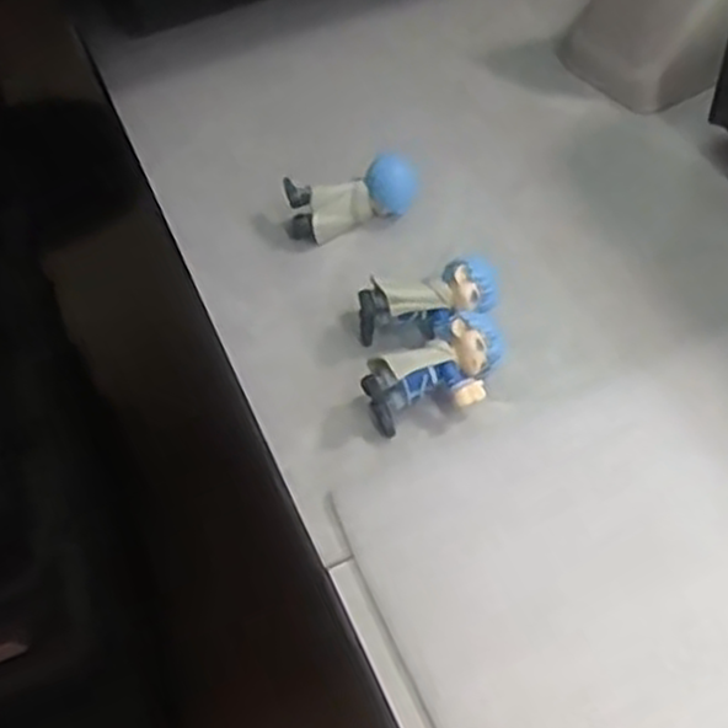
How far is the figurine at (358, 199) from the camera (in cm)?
46.0
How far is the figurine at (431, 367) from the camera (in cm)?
38.9
